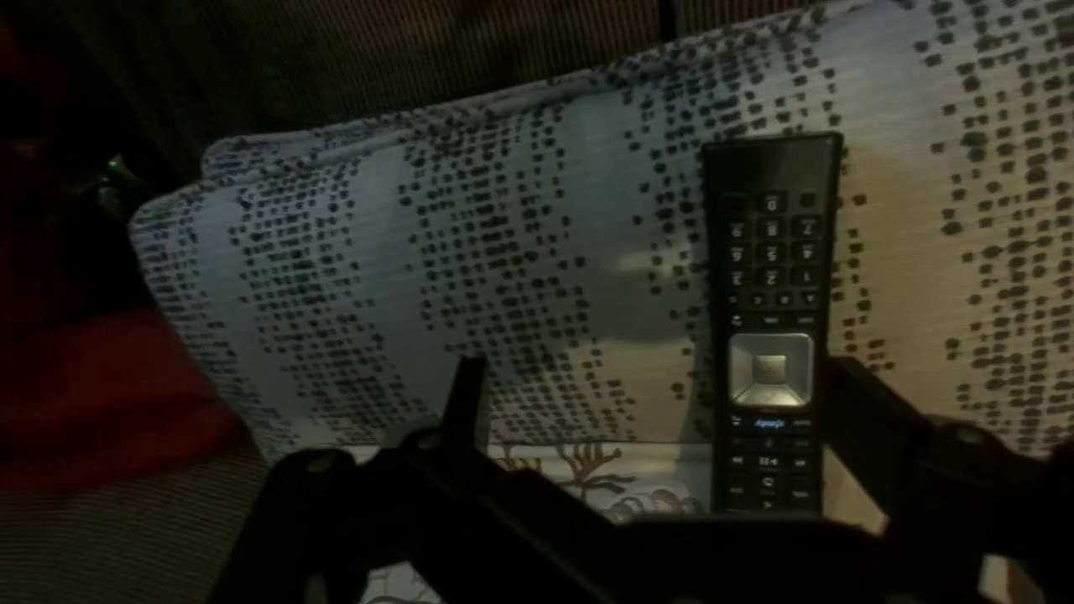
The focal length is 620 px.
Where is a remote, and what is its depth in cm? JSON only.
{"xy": [773, 269], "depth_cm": 24.8}
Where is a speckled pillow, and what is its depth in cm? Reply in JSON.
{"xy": [504, 234], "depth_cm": 29.1}
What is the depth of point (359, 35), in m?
0.430
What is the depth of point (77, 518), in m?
0.527
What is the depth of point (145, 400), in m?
0.499
